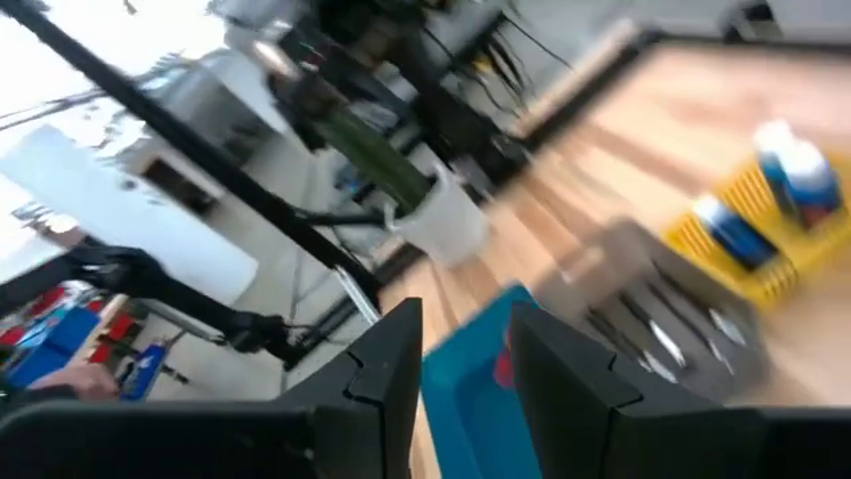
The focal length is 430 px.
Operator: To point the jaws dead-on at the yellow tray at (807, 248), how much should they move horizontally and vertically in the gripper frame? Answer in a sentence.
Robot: Move the gripper 12.1 in right and 2.9 in down.
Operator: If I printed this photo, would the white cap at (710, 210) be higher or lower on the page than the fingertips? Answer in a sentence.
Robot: The white cap at (710, 210) is higher in the photo.
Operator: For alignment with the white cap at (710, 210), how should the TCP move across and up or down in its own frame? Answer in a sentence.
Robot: To center the white cap at (710, 210) on the tool axis, the gripper moves 10.8 in right and 2.6 in down.
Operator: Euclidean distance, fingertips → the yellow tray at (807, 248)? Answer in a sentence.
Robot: The fingertips are 15.5 in from the yellow tray.
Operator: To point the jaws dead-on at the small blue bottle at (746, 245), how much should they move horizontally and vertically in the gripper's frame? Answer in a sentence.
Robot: Go 11.4 in right and 3.4 in down.
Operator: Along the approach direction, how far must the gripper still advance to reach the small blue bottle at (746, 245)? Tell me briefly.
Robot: 10.9 in in the pointing direction.
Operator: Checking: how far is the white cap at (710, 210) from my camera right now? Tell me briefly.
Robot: Looks like 16.9 in.
